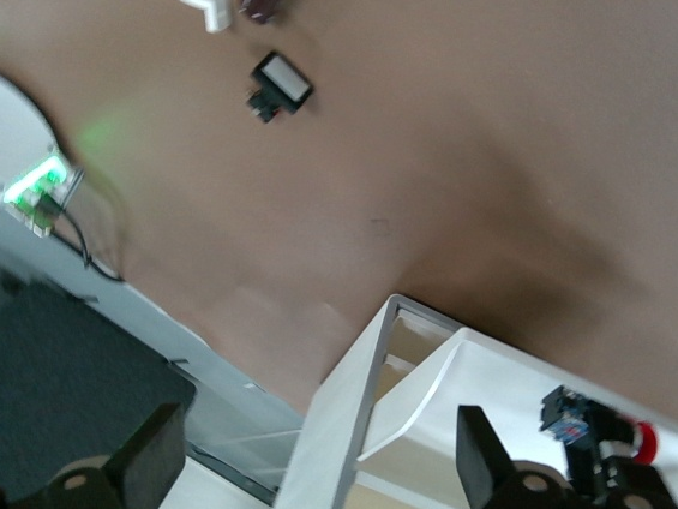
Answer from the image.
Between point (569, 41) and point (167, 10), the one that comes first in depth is point (569, 41).
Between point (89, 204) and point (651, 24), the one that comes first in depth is point (651, 24).
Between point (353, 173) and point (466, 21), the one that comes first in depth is point (466, 21).
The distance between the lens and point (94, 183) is 64 cm.
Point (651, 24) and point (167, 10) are 39 cm apart.
